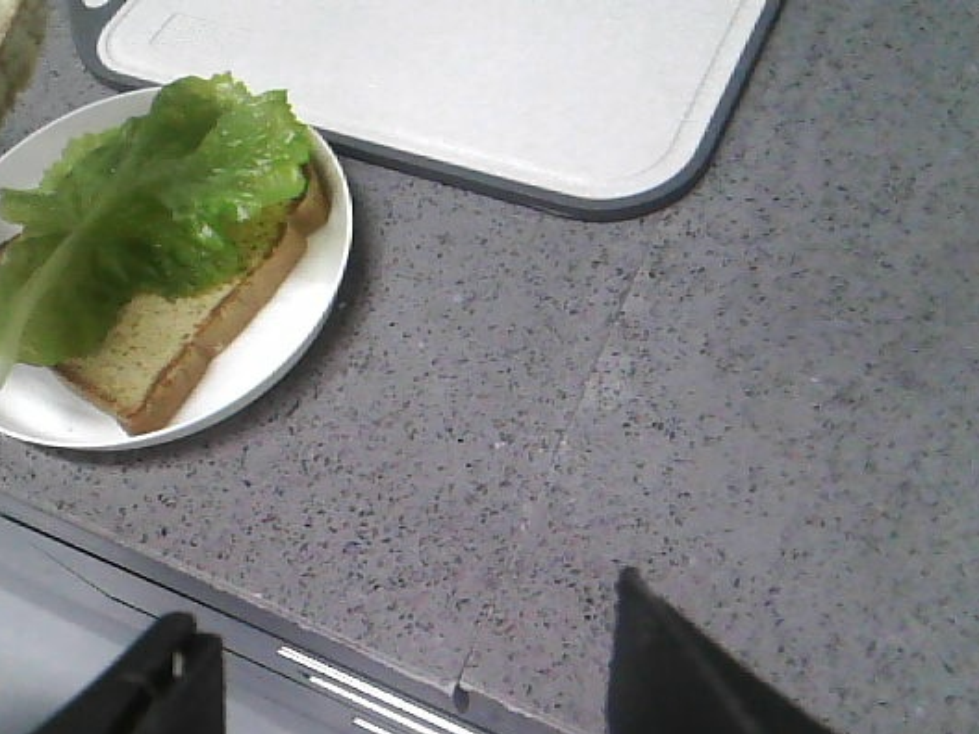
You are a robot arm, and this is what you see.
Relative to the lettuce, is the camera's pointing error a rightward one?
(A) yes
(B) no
(A) yes
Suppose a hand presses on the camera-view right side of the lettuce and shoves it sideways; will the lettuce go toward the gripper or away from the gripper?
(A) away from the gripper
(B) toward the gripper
(A) away from the gripper
